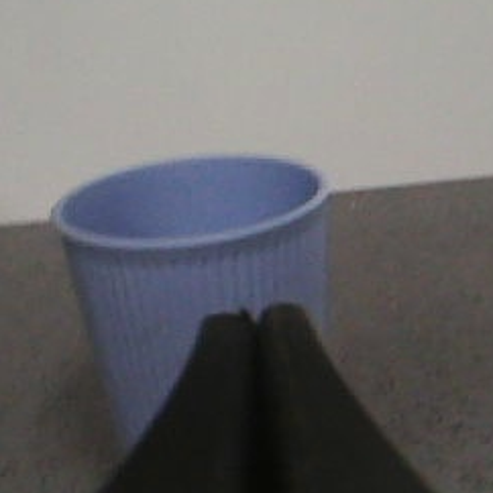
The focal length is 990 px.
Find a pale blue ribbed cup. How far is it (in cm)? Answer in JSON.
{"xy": [178, 257], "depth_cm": 26.1}
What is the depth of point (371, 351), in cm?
41.7
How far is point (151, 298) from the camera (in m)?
0.267
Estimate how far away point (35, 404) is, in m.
0.401
